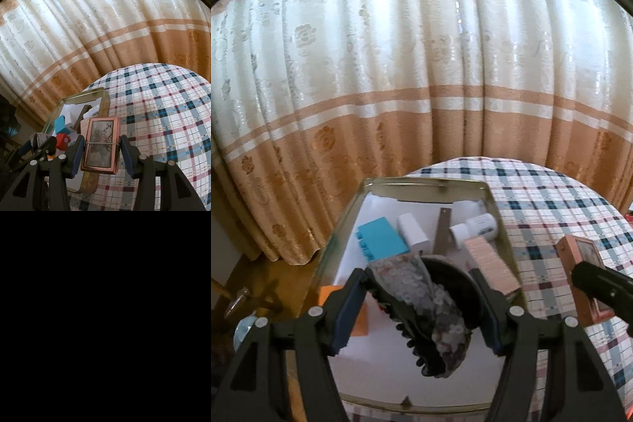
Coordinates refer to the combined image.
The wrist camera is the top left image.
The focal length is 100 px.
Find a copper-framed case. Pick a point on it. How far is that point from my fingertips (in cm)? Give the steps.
Where the fingertips would meet: at (102, 139), depth ~ 12.9 cm
Copper-framed case: at (100, 144), depth ~ 11.1 cm
Ahead = object depth - fingertip depth = 11.1 - 12.9 = -1.8 cm
Right of the fingertips ~ -0.2 cm
Down from the fingertips ~ 0.1 cm
Straight-line distance = sqrt(ahead**2 + right**2 + down**2) = sqrt((-1.8)**2 + (-0.2)**2 + 0.1**2) = 1.8 cm
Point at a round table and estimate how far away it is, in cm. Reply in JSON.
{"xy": [173, 116], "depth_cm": 18.4}
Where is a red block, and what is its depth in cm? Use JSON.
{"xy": [62, 141], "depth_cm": 23.9}
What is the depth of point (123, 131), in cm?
22.9
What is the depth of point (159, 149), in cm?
15.9
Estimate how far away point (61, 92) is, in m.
0.669
